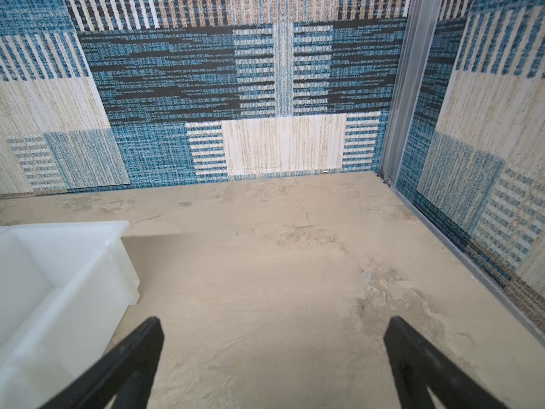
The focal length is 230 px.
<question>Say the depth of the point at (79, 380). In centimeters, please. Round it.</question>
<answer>6cm.</answer>
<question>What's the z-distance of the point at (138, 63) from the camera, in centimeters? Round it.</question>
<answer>36cm.</answer>
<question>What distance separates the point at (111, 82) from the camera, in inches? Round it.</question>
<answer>15in.</answer>
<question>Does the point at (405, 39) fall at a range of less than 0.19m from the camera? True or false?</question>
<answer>False.</answer>
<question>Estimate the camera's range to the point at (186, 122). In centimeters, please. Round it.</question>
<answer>41cm.</answer>
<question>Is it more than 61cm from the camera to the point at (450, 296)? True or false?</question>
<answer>False.</answer>
